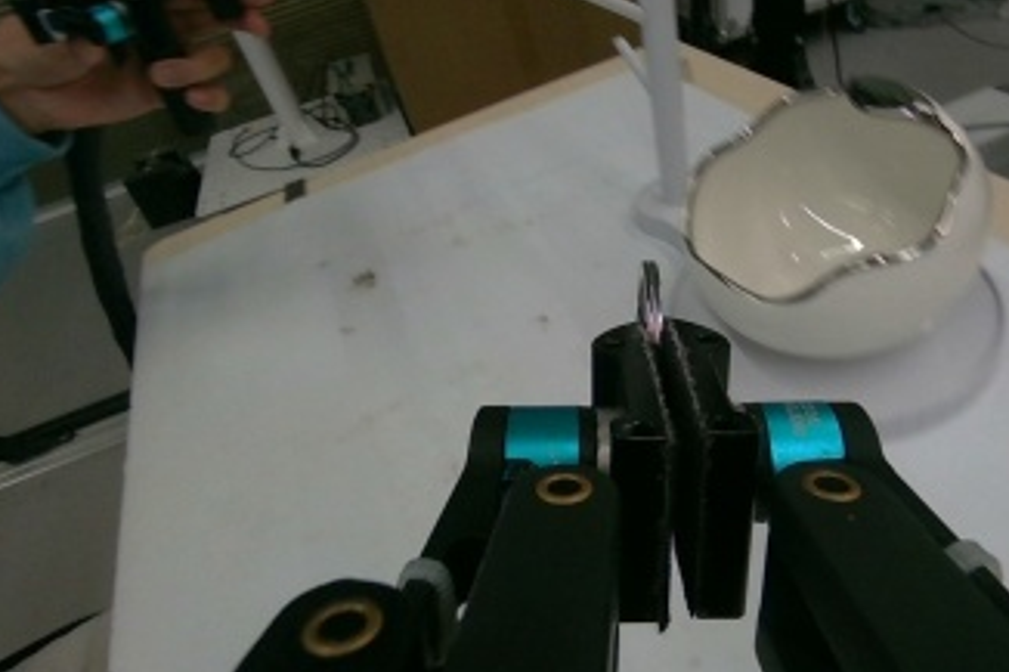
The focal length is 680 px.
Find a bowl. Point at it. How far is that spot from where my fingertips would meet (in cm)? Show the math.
Where the fingertips would meet: pixel (637, 394), depth ≈ 11.2 cm
Bowl: pixel (837, 205), depth ≈ 35.3 cm
Ahead = object depth - fingertip depth = 35.3 - 11.2 = 24.1 cm
Right of the fingertips ≈ 12.4 cm
Down from the fingertips ≈ -8.5 cm
Straight-line distance = sqrt(ahead^2 + right^2 + down^2) = sqrt(24.1^2 + 12.4^2 + (-8.5)^2) = 28.4 cm
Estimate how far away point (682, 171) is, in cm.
44.1
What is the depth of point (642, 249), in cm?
44.8
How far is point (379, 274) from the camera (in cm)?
49.5
